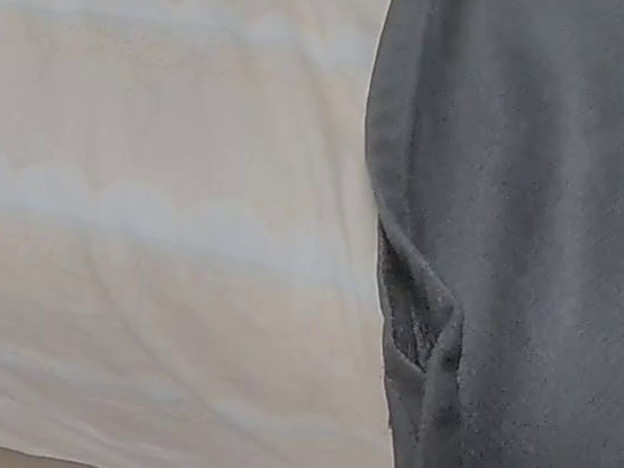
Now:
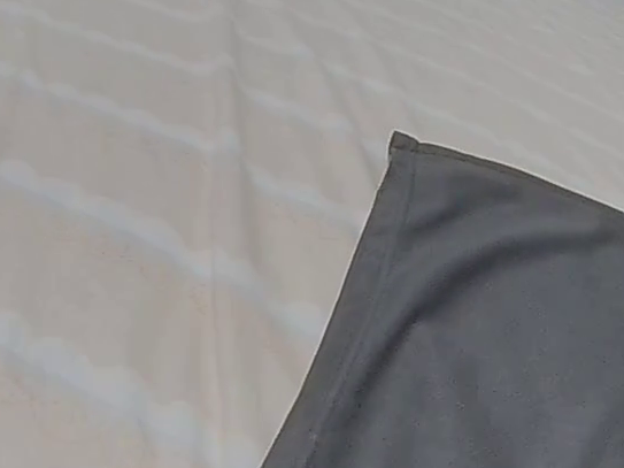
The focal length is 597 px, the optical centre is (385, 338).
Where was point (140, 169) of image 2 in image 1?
out of view
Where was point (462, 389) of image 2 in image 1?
out of view
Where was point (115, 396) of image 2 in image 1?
[202, 20]
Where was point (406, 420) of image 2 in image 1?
[507, 1]
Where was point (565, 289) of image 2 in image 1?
out of view
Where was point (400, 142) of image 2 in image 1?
out of view
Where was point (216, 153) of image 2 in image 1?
out of view
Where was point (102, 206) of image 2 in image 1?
out of view
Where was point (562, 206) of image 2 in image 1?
out of view
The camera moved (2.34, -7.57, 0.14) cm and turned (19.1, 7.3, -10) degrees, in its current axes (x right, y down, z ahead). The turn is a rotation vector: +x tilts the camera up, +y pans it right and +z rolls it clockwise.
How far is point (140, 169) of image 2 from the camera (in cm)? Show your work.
Same point in image 1: out of view, so can't triangulate
Depth by eye ≈ 28.1 cm
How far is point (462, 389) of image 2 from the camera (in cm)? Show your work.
Same point in image 1: out of view, so can't triangulate
Depth by eye ≈ 24.7 cm
